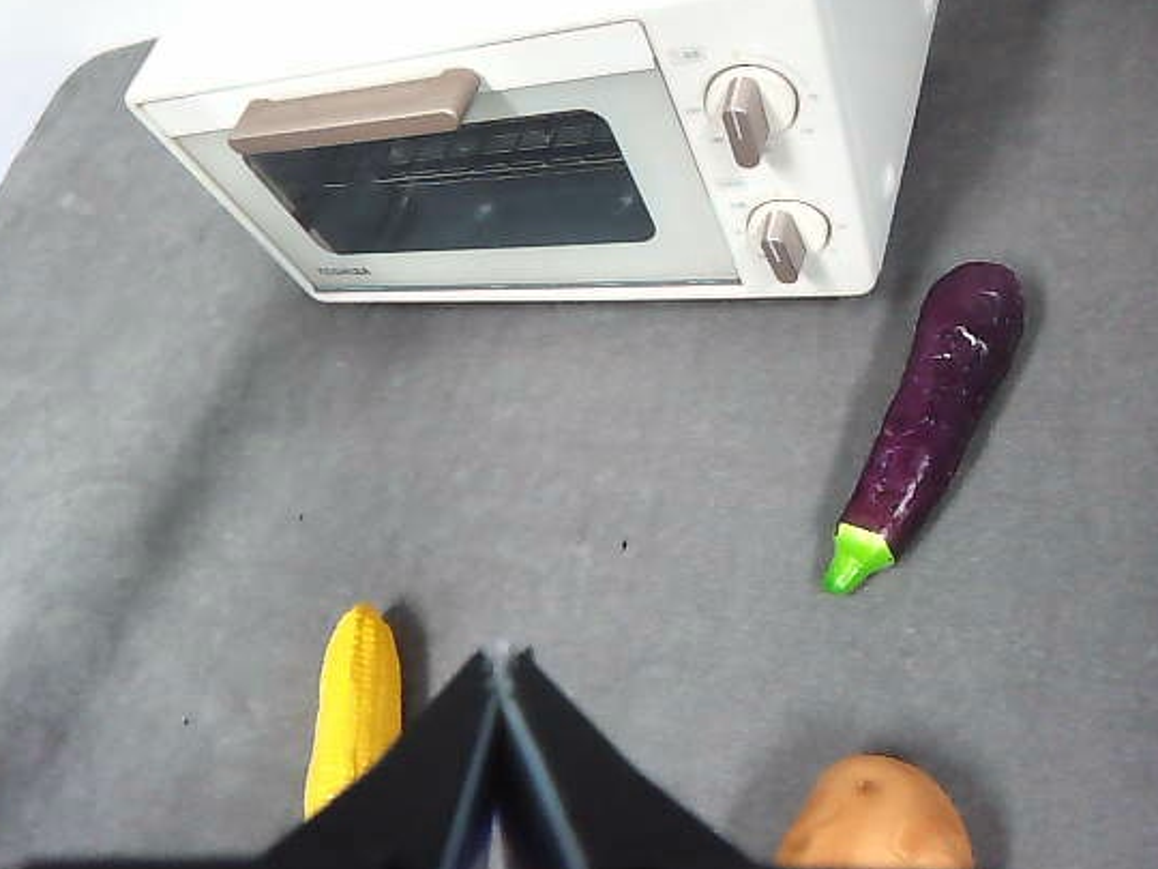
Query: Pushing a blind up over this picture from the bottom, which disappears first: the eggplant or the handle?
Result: the eggplant
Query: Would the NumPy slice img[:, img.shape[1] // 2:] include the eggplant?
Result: yes
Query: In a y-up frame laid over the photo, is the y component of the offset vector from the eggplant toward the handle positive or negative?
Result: positive
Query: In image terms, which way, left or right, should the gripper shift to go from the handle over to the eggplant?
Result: right
